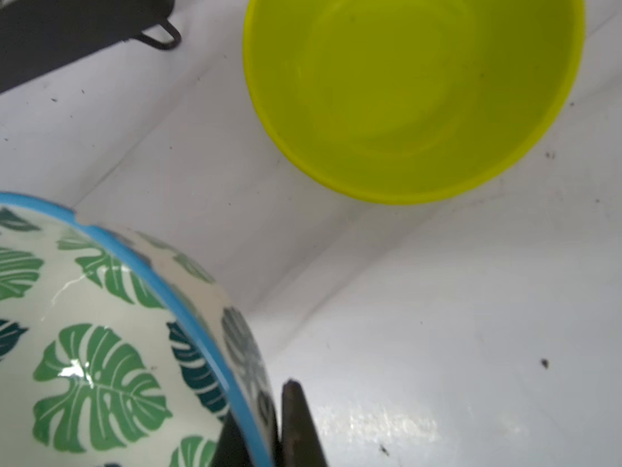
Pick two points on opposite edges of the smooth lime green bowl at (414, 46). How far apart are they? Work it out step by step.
Actual size ~ 11.2 cm
Opposite edges: (242, 38), (584, 38)
Size in pixels = 584 - 242 = 342 px
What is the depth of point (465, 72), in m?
0.16
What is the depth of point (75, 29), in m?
0.17
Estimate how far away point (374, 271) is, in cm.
17.9
